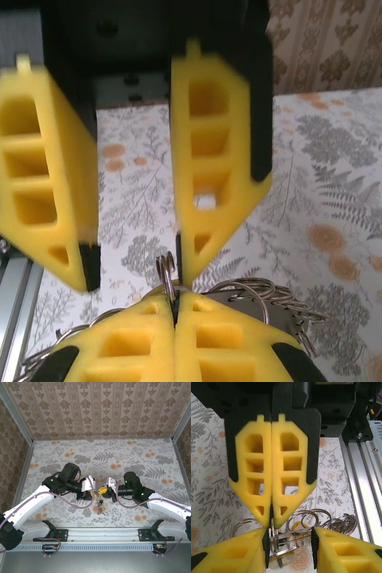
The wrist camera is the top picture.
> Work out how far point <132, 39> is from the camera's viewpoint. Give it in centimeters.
9.9 cm or so.
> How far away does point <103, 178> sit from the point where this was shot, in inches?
Somewhere near 17.5 in.
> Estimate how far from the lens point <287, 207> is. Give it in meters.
Maybe 0.404 m.
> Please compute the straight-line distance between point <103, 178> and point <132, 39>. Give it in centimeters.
They're about 36.5 cm apart.
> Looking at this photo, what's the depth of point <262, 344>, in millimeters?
Looks like 63 mm.
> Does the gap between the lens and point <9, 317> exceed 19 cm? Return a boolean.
true
